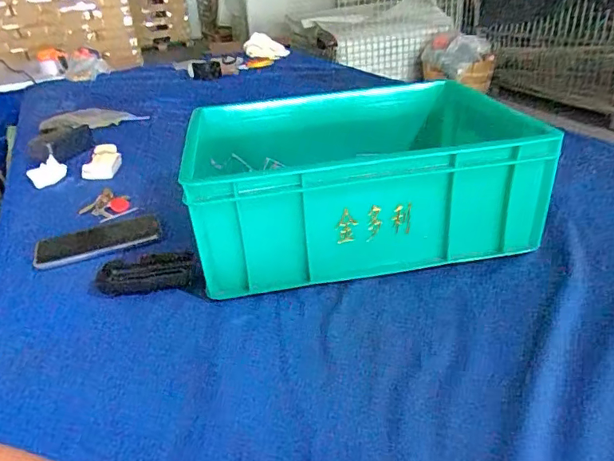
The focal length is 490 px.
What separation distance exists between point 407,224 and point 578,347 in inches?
8.27

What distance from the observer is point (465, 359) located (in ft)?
1.712

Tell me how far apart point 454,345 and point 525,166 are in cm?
20.6

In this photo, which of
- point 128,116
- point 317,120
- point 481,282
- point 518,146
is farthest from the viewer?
point 128,116

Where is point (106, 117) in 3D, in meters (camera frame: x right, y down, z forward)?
(-0.507, -0.285, 1.229)

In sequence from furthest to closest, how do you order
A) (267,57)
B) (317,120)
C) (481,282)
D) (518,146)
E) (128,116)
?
(267,57) → (128,116) → (317,120) → (481,282) → (518,146)

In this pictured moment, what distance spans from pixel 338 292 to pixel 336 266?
30mm

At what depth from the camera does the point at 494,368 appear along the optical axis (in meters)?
0.510

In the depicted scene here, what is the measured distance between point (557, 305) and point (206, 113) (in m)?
0.538

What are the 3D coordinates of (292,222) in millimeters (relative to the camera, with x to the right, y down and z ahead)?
(-16, -8, 515)

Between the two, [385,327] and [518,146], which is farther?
[385,327]

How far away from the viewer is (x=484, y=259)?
0.561 m

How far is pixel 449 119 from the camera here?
2.263ft

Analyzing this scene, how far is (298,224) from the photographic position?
1.694ft

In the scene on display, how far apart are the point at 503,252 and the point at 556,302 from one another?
3.19 inches

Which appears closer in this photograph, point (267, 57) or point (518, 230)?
point (518, 230)

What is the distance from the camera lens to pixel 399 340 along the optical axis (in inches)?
21.46

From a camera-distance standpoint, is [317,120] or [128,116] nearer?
[317,120]

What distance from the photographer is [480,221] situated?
0.548 m

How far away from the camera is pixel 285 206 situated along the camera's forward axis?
0.503m

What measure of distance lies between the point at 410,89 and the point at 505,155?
0.295m

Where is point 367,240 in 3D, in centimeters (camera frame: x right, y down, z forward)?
(6.7, 1.1, 53.9)

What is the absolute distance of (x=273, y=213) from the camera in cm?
50.7
